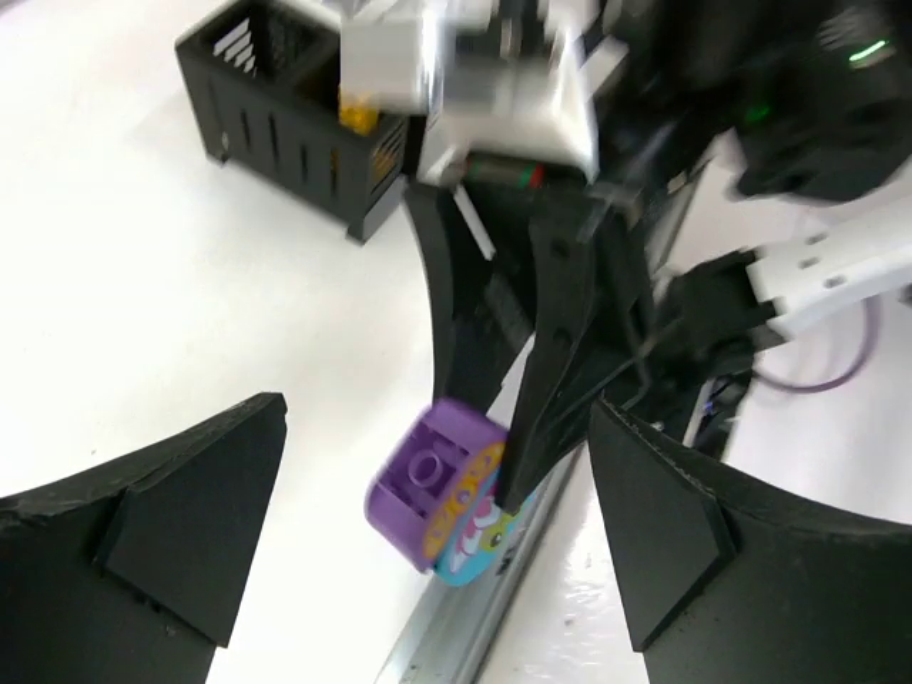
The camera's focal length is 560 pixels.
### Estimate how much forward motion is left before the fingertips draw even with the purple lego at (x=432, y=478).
roughly 1.4 cm

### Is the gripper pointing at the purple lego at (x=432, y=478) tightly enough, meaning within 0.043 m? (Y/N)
N

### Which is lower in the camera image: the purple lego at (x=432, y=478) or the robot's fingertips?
the purple lego at (x=432, y=478)

